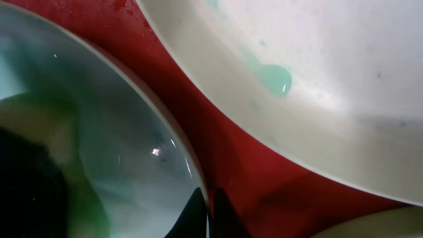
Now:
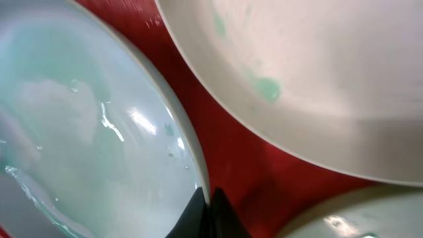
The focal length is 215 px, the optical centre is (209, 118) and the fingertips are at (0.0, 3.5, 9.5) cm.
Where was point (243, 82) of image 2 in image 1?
[246, 71]
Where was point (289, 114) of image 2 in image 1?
[304, 111]
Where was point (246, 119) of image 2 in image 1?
[245, 123]
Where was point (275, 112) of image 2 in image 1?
[285, 111]
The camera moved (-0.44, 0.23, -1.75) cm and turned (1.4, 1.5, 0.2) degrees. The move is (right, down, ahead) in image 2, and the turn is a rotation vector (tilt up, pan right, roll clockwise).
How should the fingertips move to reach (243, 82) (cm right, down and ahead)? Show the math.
Same point in image 1: (246, 71)
Lens distortion: small
Without the rotation = (246, 71) rotated by (-1.4, -1.5, -0.2) degrees = (240, 77)
Disparity in y = 77 − 82 = -5 px, too small to triangulate
Depth by eye ≈ 9.1 cm
Right of the camera = (x − centre x) × depth / focal length = (243 − 209) × 9.1 / 215 = 1.4 cm
Down from the camera = (y − centre y) × depth / focal length = (82 − 118) × 9.1 / 215 = -1.5 cm
From the fingertips = (right, down, depth) − fingertips = (1.4, -1.5, 9.1) − (0.0, 3.5, 9.5) = (1.4, -5.0, -0.4) cm
Would the fingertips close on that exact spot? no
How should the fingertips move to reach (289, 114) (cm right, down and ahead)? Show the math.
Same point in image 1: (304, 111)
Lens distortion: small
Without the rotation = (304, 111) rotated by (-1.4, -1.5, -0.2) degrees = (297, 116)
Disparity in x = 297 − 289 = 8 px, too small to triangulate
Depth by eye ≈ 9.0 cm
Right of the camera = (x − centre x) × depth / focal length = (289 − 209) × 9.0 / 215 = 3.3 cm
Down from the camera = (y − centre y) × depth / focal length = (114 − 118) × 9.0 / 215 = -0.2 cm
From the fingertips = (right, down, depth) − fingertips = (3.3, -0.2, 9.0) − (0.0, 3.5, 9.5) = (3.3, -3.7, -0.5) cm
Would the fingertips close on that exact spot? no
